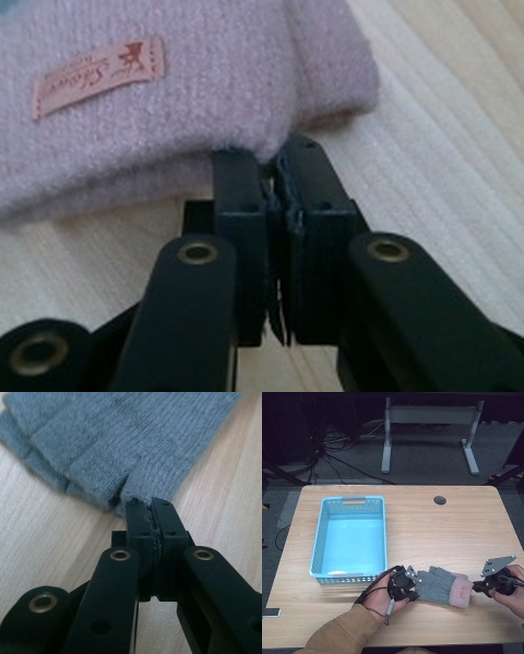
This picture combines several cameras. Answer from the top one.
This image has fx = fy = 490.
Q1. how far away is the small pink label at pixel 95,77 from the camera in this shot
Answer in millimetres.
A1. 115

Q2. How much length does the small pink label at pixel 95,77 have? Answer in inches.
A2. 1.4

